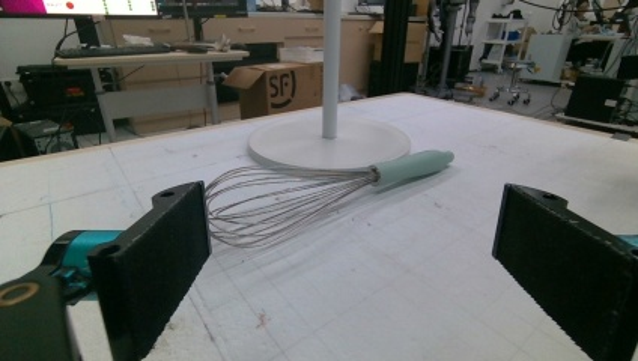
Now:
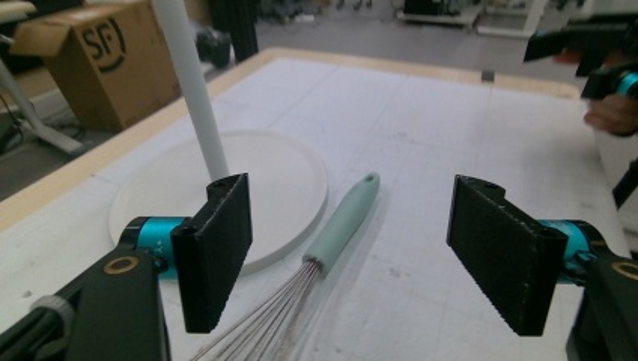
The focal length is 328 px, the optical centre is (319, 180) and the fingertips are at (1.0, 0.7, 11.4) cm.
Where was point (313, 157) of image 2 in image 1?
[404, 138]
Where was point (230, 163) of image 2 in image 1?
[340, 132]
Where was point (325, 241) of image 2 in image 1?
[389, 165]
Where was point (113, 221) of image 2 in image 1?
[252, 139]
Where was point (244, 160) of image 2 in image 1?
[350, 132]
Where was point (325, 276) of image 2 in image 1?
[380, 192]
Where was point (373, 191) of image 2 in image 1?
[444, 159]
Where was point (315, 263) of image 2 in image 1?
[374, 174]
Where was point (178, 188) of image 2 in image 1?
[299, 134]
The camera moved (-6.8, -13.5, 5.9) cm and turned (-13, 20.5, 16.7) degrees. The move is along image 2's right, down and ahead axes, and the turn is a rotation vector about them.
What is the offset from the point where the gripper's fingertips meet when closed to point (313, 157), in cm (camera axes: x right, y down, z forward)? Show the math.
Same point in image 1: (404, 138)
Lens distortion: small
Corrected for the turn = (404, 138) rotated by (13, -20.5, -16.7) degrees = (260, 54)
Shift in y = 54 − 157 = -103 px
Pixels from centre = 54 − 180 = -126 px
Depth = (focal length × move down − pixels from centre × move ahead) ÷ shift = (328 × (-13.5) − (-126) × 5.9) ÷ (-103) = (-4428 − (-743.4)) ÷ (-103) = -3684.6 ÷ (-103) = 35.8 cm
Right of the camera = (x − centre x) × depth ÷ focal length = (313 − 319) × 35.8 ÷ 328 = -0.7 cm
Down from the camera = (y − centre y) × depth ÷ focal length = (157 − 180) × 35.8 ÷ 328 = -2.5 cm
From the fingertips = (right, down, depth) − fingertips = (-0.7, -2.5, 35.8) − (1.0, 0.7, 11.4) = (-1.7, -3.2, 24.4) cm
Between the fingers? no
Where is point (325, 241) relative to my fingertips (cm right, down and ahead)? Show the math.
Same point in image 1: (389, 165)
Lens distortion: small
Corrected for the turn = (389, 165) rotated by (13, -20.5, -16.7) degrees = (253, 86)
Shift in y = 86 − 241 = -155 px
Pixels from centre = 86 − 180 = -94 px
Depth = (focal length × move down − pixels from centre × move ahead) ÷ shift = (328 × (-13.5) − (-94) × 5.9) ÷ (-155) = (-4428 − (-554.6)) ÷ (-155) = -3873.4 ÷ (-155) = 25.0 cm
Right of the camera = (x − centre x) × depth ÷ focal length = (325 − 319) × 25.0 ÷ 328 = 0.5 cm
Down from the camera = (y − centre y) × depth ÷ focal length = (241 − 180) × 25.0 ÷ 328 = 4.6 cm
From the fingertips = (right, down, depth) − fingertips = (0.5, 4.6, 25.0) − (1.0, 0.7, 11.4) = (-0.5, 3.9, 13.6) cm
Between the fingers? no
